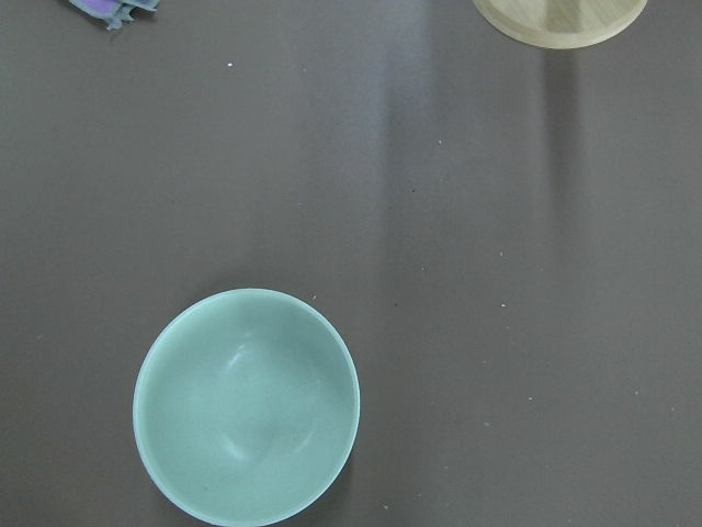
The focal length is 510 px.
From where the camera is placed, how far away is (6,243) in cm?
39.2

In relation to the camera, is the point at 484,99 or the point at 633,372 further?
the point at 484,99

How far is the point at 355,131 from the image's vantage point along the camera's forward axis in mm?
393

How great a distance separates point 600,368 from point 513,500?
10.5 cm

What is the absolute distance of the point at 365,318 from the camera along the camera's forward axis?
14.21 inches

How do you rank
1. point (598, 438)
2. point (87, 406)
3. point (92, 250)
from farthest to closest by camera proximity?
point (92, 250) → point (87, 406) → point (598, 438)

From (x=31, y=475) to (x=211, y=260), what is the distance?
0.193m

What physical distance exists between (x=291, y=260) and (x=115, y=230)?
13.9cm

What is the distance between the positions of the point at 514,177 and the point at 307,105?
0.169 meters

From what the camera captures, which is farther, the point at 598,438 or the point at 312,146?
the point at 312,146

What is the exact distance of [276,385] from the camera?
349mm

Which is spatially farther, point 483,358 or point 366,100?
point 366,100

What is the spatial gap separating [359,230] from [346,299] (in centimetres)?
5.2

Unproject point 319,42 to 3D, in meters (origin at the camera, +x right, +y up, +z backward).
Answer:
(-0.027, 0.178, -0.412)

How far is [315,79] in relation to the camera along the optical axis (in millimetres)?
405

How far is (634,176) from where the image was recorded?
37.0 cm

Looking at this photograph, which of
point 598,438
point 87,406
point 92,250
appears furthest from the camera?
point 92,250

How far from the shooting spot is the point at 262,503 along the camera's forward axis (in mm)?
300

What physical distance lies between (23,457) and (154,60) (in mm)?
317

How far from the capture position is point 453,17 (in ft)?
1.343

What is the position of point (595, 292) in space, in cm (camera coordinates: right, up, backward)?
(16.9, -2.1, -35.4)

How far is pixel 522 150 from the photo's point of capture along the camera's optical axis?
1.247ft

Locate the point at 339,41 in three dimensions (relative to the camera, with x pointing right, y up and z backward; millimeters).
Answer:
(-10, 179, -411)
